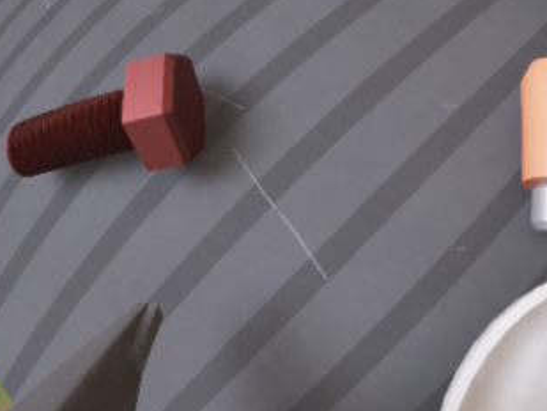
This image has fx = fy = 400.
In this picture, how far from the camera is pixel (478, 121) in millimeters?
=> ~114 mm
Work out which of pixel (138, 119) and pixel (179, 261) is closer to the camera.
=> pixel (138, 119)
Assess if the bowl at (537, 410) is at a larger distance from the camera than pixel (416, 31).
=> no
Need to know the nearer one: pixel (27, 61) or pixel (438, 62).
=> pixel (438, 62)
I'd like the distance from the camera to the bolt at (98, 130). Use millimeters.
=> ~108 mm
